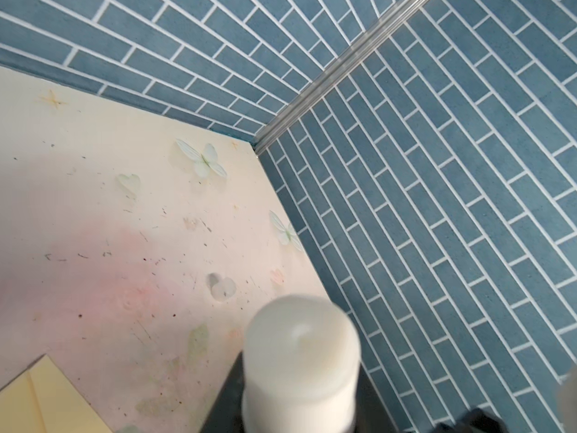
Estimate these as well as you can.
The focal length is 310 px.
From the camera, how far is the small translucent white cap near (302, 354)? The depth is 6.2 centimeters.
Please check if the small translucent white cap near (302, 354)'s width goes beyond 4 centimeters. no
